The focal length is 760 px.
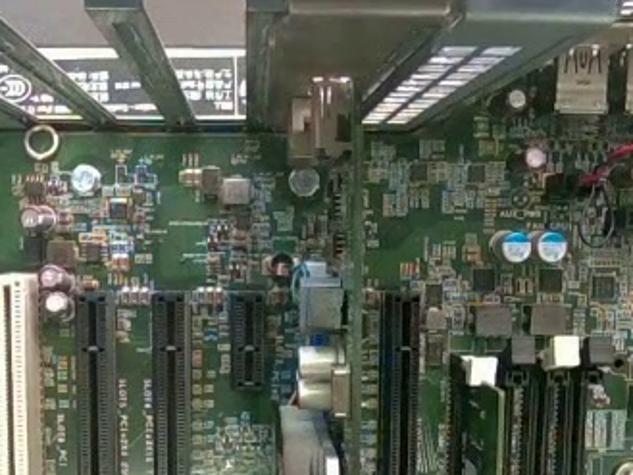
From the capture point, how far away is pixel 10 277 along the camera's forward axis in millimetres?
188

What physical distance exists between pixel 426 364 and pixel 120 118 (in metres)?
0.105

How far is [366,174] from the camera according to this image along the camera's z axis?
0.206 meters

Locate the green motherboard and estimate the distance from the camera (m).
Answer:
(616, 250), 0.214 m

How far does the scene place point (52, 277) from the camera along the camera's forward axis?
0.629ft

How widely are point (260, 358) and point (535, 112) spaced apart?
99mm

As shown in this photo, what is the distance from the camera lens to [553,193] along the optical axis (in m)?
0.211

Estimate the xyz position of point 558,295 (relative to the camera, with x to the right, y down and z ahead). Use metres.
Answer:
(0.067, 0.016, 0.213)

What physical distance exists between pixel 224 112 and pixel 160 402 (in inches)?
3.13

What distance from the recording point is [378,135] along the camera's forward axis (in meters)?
0.209

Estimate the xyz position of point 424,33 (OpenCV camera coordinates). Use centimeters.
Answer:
(1.5, -2.8, 10.9)

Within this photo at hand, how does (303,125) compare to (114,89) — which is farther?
(114,89)

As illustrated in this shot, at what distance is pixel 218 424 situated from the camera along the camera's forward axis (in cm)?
20.5

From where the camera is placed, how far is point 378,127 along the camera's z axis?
201mm

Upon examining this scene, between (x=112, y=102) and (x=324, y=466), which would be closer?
(x=324, y=466)

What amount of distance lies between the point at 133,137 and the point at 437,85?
3.64 inches

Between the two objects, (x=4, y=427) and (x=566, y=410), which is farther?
(x=566, y=410)

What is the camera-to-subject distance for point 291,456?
5.29 inches
